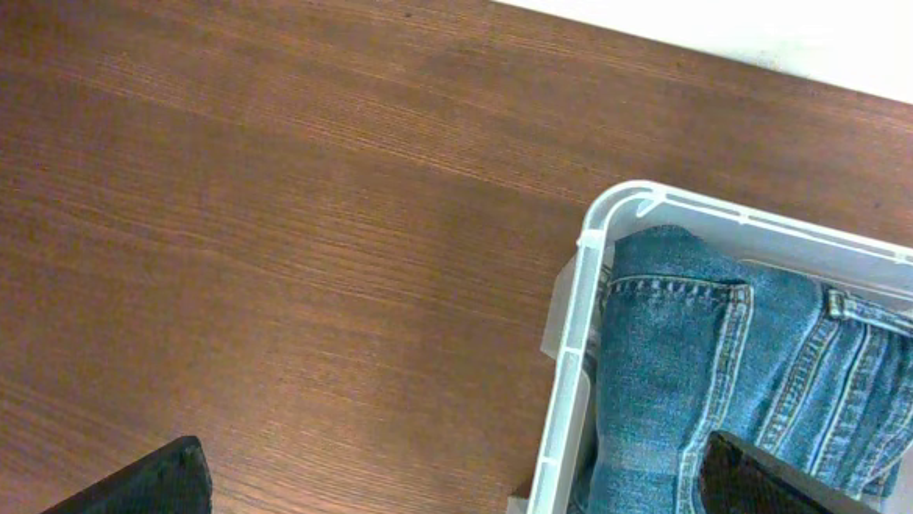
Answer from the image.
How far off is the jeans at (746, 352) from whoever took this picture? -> Approximately 0.250 m.
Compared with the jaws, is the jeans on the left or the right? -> The answer is right.
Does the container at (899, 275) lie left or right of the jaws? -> From what I can see, right.
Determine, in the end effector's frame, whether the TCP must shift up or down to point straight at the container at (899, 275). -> The gripper should go down.
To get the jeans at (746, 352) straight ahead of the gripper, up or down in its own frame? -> You'd move down.
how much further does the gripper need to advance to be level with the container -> About 0.164 m along the axis.
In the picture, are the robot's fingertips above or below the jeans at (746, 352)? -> The robot's fingertips appear below the jeans at (746, 352) in the picture.
